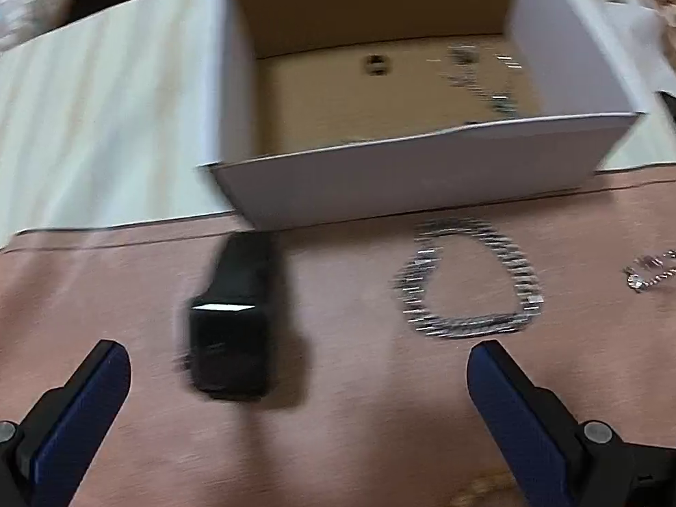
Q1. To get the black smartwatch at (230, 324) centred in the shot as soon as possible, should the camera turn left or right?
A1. Left.

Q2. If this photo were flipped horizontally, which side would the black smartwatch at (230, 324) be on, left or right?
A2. Right.

